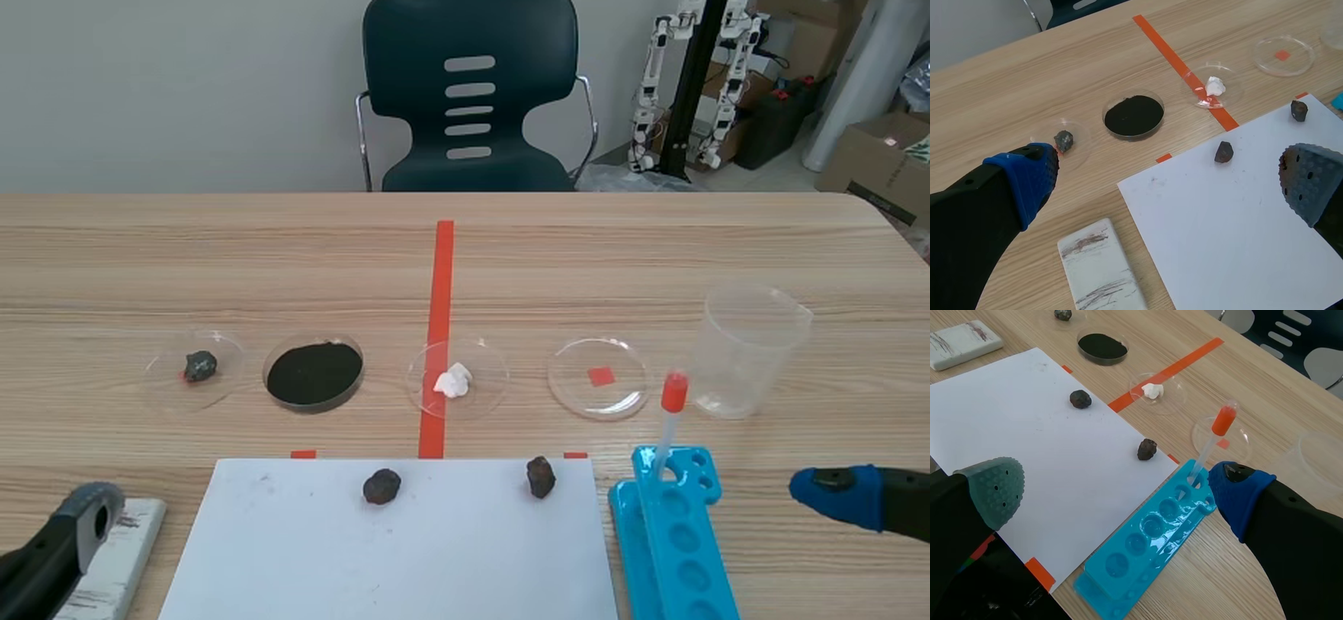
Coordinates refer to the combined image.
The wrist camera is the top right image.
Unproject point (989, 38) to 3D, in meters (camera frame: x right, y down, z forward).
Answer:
(-0.569, -0.450, 1.073)

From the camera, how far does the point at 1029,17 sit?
110.2 centimetres

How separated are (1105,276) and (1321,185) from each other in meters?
0.23

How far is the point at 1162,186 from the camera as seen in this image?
1.080 feet

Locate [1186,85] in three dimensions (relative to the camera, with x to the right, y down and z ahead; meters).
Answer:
(0.076, -0.105, 0.417)

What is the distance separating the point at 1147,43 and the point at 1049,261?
1.264 ft

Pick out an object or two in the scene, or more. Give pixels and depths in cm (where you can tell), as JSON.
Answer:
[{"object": "white rectangular tile", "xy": [1101, 277], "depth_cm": 26.9}, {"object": "grey stone", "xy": [1064, 140], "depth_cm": 36.8}, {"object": "large white paper sheet", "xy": [1247, 235], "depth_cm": 28.4}, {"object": "clear round dish", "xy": [1080, 152]}]

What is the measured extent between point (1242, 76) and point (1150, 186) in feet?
0.75

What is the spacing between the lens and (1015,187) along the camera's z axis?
0.09 metres

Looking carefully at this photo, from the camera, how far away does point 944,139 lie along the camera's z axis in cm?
42.4

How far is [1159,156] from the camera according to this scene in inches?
13.91

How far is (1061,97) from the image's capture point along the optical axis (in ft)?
1.45

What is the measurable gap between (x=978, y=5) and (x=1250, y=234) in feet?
3.77

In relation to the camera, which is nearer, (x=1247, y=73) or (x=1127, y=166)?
(x=1127, y=166)

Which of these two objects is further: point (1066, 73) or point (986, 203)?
point (1066, 73)

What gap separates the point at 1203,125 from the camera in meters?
0.37

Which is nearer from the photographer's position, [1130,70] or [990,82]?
[1130,70]

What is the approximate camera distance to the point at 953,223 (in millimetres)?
65
